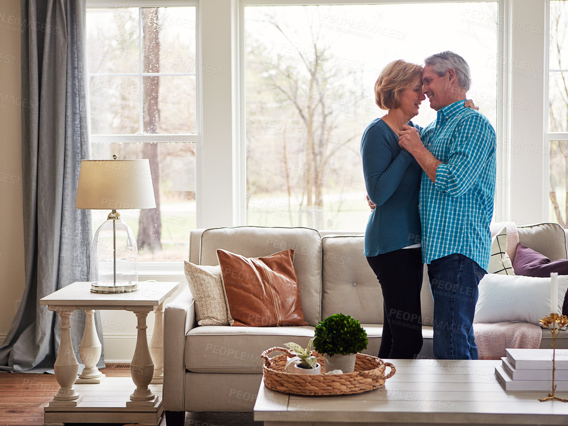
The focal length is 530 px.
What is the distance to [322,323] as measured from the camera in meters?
1.69

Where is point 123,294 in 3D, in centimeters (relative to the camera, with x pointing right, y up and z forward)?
(-79, -40, 261)

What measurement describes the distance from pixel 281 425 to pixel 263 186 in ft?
7.50

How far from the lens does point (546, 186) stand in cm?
347

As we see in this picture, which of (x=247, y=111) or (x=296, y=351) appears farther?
(x=247, y=111)

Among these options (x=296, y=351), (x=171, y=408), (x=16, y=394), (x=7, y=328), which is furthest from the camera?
(x=7, y=328)

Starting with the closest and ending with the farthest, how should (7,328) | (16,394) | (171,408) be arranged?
(171,408), (16,394), (7,328)

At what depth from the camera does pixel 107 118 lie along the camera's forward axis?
142 inches

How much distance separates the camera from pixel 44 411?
8.48 ft

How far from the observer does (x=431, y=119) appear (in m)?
3.52

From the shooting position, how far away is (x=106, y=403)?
101 inches

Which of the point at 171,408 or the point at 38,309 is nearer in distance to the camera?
the point at 171,408

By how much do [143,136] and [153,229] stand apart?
645 mm

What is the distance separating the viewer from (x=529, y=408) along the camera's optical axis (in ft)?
4.94

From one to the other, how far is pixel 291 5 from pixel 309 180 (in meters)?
1.19

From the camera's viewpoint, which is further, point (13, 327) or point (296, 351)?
point (13, 327)

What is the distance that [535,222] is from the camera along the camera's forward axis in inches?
134

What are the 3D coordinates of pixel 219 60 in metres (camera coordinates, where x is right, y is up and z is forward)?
(-0.42, 1.01, 3.47)

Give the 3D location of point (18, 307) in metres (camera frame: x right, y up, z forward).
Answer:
(-1.75, -0.63, 3.48)

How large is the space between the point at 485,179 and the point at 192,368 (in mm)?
1511

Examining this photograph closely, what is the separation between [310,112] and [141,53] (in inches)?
48.0

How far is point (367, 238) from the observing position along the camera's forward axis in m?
2.03

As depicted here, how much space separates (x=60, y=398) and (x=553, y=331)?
2174mm
